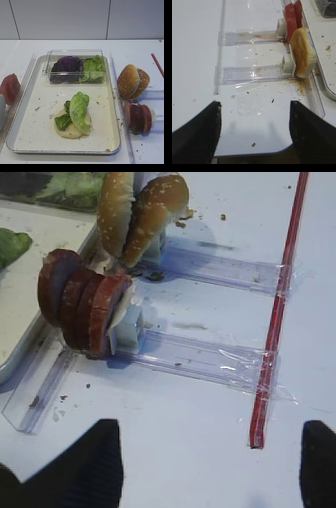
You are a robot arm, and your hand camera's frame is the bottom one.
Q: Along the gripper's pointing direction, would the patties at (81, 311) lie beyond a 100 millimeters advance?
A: Yes.
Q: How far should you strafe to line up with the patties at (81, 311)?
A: Left 95 millimeters.
